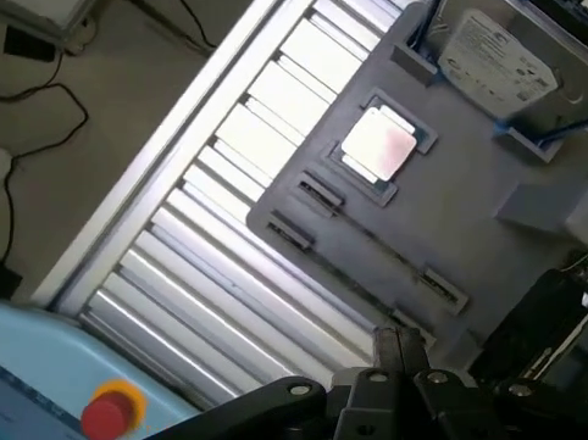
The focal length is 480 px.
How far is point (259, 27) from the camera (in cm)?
35.8
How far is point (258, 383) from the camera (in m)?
0.361
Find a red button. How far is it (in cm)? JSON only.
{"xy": [110, 416], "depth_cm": 30.1}
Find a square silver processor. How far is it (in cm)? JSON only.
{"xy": [378, 143], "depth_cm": 33.5}
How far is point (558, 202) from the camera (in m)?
0.244
